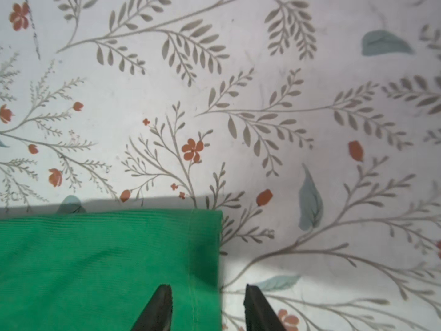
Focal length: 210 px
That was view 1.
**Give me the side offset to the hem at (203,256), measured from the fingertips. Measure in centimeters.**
0.2 cm left.

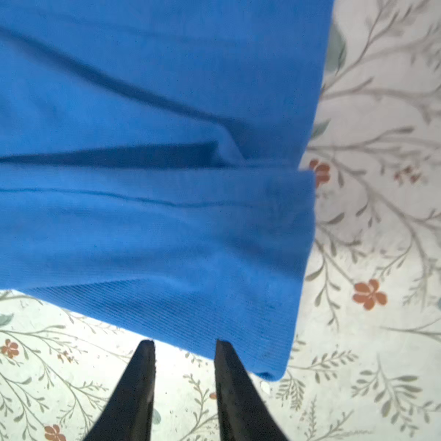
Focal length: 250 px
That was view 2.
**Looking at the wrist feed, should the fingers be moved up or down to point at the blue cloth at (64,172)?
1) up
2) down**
1)

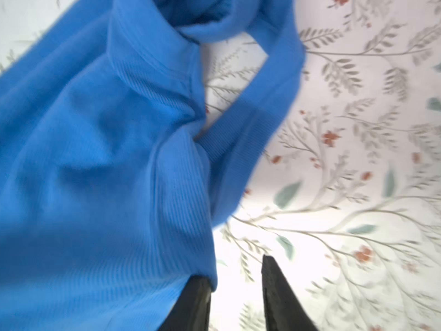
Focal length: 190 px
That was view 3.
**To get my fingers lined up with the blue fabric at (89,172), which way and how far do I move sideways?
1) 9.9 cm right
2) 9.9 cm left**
2)

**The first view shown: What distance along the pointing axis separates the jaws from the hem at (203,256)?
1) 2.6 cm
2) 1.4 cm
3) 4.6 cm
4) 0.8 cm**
1)

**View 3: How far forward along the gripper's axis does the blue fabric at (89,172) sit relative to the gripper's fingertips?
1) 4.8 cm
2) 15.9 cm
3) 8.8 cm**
1)

